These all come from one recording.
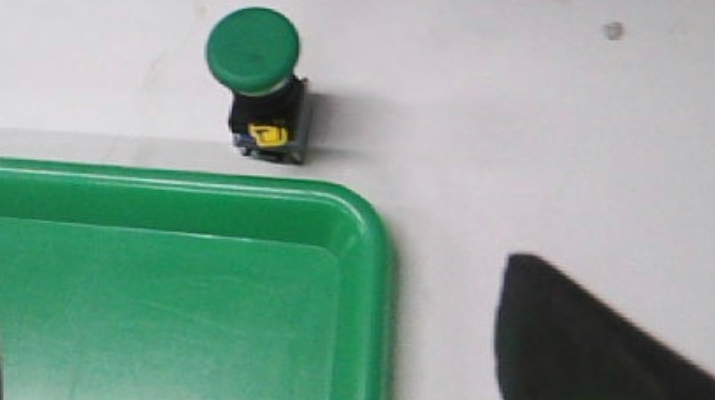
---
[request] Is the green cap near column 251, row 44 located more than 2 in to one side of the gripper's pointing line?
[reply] No
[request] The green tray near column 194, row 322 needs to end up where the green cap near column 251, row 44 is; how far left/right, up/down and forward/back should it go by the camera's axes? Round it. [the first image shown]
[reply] Right: 1 in; up: 5 in; back: 1 in
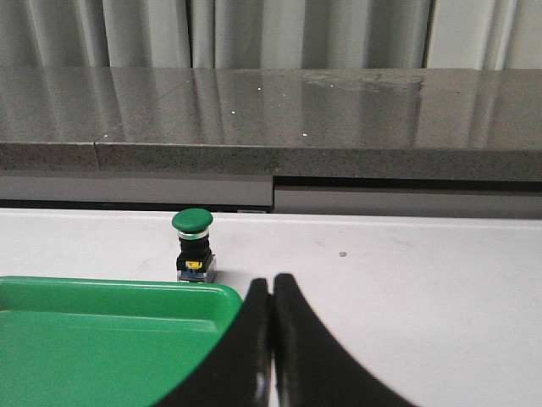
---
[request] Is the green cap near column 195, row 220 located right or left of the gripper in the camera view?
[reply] Left
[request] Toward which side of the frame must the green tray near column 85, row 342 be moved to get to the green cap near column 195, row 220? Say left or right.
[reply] Right
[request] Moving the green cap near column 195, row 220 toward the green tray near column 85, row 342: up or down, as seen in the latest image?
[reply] Down
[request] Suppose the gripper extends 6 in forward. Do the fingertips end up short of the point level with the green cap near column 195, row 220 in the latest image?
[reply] Yes
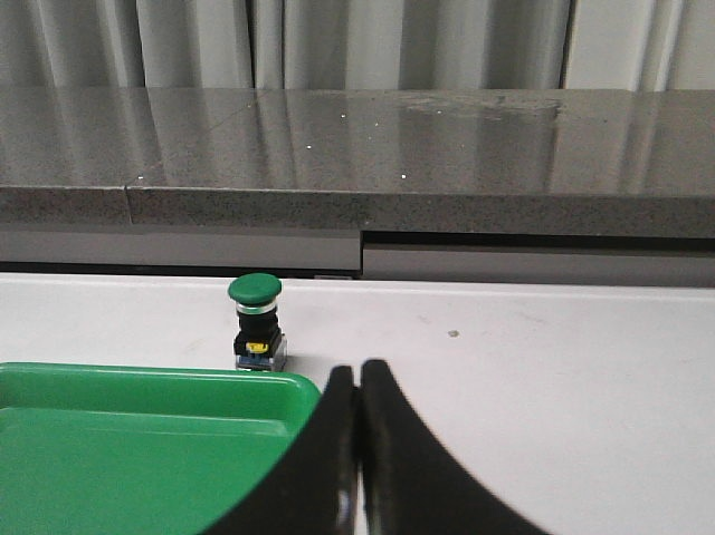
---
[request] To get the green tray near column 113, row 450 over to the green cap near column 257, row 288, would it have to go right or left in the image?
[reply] Right
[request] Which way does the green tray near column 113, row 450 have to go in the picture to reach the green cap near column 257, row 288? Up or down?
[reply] Up
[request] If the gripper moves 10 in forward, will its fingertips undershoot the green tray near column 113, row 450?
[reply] No
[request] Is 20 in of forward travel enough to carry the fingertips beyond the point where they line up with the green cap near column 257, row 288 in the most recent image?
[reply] Yes
